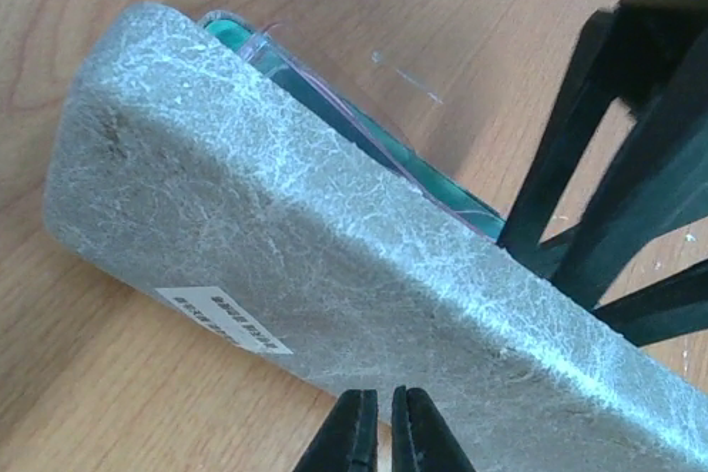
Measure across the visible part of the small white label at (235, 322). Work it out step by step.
Actual size ~ 2.8 cm
Edges: (181, 288), (285, 353)
Size in the image = sqrt((285 - 181)**2 + (353 - 288)**2) = 123 px
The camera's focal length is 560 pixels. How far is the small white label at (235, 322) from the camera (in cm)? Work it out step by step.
Depth = focal length * actual size / size in the image = 560 * 2.8 / 123 = 12.7 cm
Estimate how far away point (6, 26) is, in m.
0.14
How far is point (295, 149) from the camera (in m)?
0.08
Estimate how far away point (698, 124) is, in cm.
9.8
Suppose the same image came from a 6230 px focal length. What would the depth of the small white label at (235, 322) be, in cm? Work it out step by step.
Depth = focal length * actual size / size in the image = 6230 * 2.8 / 123 = 141.8 cm
